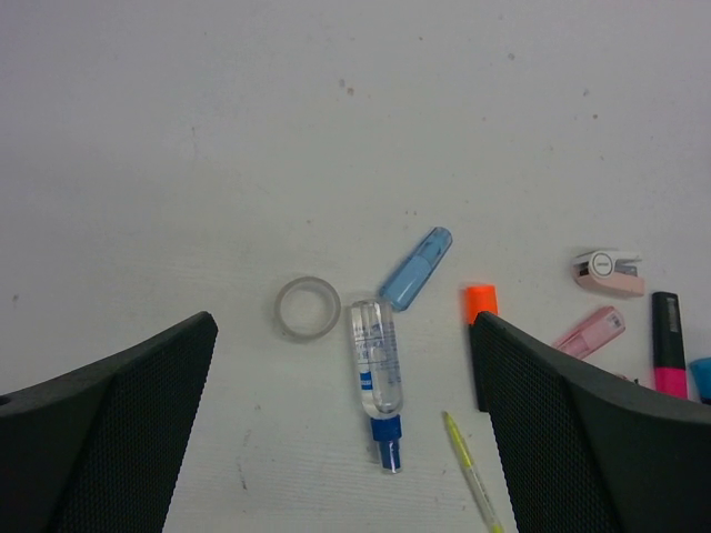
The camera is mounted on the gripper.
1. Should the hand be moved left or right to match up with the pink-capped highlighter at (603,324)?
The pink-capped highlighter at (603,324)? right.
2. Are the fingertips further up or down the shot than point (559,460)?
In the shot, the fingertips appear further up.
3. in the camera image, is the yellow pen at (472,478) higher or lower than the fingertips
In the camera image, the yellow pen at (472,478) appears lower than the fingertips.
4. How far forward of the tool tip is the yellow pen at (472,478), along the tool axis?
0.025 metres more.
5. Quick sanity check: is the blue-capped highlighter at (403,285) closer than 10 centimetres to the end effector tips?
No.
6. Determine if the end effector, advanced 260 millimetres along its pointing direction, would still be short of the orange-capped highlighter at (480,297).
No.
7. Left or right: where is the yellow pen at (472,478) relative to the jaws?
For the yellow pen at (472,478), it's right.
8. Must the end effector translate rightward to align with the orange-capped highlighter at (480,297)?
Yes.
